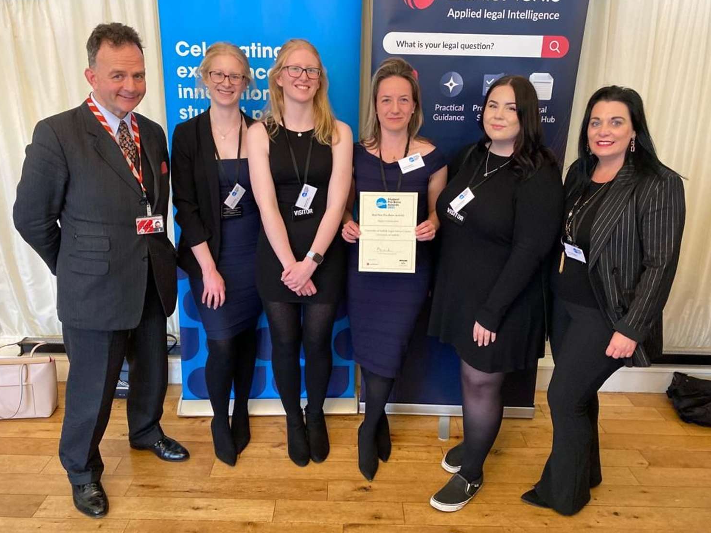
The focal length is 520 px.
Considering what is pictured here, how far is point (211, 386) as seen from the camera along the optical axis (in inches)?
97.4

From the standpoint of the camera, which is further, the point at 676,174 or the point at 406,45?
the point at 406,45

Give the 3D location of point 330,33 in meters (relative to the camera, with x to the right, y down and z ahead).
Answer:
(-0.12, -1.09, 2.45)

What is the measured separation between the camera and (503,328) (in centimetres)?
207

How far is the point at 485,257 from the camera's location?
203cm

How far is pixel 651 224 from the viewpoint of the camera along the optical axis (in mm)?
1769

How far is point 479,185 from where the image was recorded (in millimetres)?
2002

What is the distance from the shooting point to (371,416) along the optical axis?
242cm

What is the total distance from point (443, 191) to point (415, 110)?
36 centimetres

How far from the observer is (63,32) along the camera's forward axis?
2713 millimetres

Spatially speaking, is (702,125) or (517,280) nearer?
(517,280)

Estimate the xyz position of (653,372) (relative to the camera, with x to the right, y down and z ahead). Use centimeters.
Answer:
(183, 65, 323)

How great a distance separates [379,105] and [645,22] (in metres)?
1.64

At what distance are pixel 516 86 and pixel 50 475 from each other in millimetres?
2642

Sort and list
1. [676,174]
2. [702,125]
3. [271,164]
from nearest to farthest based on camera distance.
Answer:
1. [676,174]
2. [271,164]
3. [702,125]

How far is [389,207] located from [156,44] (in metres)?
1.64

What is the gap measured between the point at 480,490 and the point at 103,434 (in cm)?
191

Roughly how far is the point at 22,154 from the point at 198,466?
6.49 ft

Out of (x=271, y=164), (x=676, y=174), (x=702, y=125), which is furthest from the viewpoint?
(x=702, y=125)

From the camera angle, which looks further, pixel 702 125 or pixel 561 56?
pixel 702 125

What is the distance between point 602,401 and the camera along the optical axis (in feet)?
10.5

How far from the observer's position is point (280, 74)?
81.2 inches

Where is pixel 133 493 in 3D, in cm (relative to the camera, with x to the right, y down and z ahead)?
(-99, 101, 233)
